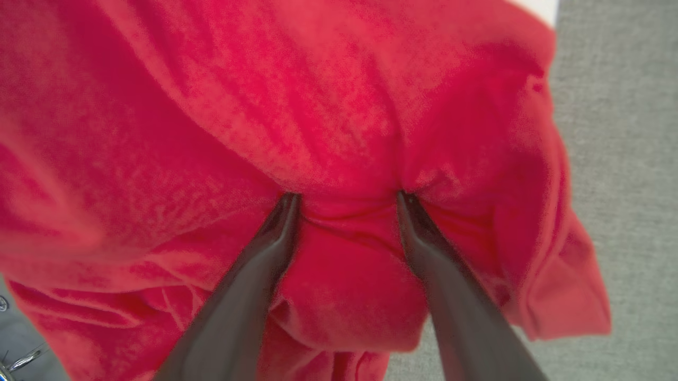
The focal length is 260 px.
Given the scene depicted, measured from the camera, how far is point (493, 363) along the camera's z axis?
1.98 inches

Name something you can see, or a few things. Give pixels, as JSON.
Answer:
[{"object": "garment", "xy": [339, 106]}]
